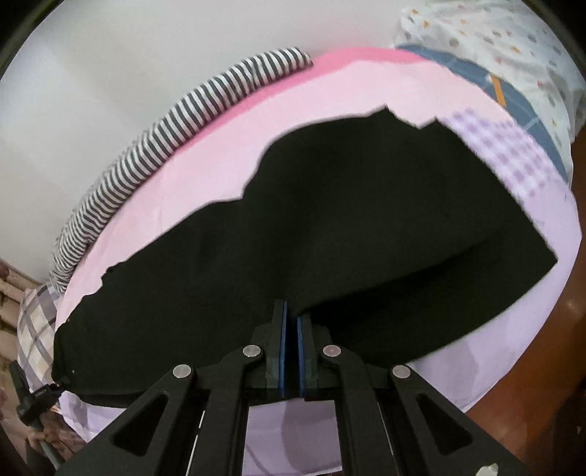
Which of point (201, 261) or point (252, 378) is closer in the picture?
point (252, 378)

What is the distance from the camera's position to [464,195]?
0.13 m

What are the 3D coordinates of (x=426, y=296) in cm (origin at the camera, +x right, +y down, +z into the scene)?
(8.1, 3.1, 11.6)

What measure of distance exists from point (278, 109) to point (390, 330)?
0.34 m

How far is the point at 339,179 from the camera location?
0.549 feet

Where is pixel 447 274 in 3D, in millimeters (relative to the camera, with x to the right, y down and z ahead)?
(96, 18, 115)

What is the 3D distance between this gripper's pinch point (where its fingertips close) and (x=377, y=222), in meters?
0.07

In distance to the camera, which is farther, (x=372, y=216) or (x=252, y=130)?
(x=252, y=130)

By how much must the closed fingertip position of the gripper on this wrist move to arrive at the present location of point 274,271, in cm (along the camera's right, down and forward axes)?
(-1.4, -2.0, 2.0)

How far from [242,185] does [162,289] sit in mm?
148

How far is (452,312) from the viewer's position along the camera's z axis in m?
0.11

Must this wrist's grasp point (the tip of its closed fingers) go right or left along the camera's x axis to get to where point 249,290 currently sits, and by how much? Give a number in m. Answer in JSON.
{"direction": "left", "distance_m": 0.032}

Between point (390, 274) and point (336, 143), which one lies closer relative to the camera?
point (390, 274)

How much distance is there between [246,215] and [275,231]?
0.106 feet

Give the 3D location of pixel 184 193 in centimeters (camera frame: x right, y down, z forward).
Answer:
(-16.2, -7.8, 30.1)

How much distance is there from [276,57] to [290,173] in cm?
36.6

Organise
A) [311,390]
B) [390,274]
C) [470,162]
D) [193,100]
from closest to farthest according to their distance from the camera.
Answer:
[311,390], [390,274], [470,162], [193,100]

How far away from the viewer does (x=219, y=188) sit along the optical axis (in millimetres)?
268

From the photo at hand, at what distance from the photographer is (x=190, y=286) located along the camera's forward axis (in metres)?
0.18

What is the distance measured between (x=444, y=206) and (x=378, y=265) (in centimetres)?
7.0

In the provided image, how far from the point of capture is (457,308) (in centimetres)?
10.6

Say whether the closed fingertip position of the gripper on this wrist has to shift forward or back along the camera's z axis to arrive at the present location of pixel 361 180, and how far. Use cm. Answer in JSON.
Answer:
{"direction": "forward", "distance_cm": 3.2}

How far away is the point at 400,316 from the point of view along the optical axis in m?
0.12

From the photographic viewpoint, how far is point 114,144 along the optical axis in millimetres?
414

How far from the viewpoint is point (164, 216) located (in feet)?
0.98

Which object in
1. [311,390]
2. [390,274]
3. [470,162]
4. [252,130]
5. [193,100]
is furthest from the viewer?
[193,100]

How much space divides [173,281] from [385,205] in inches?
7.82
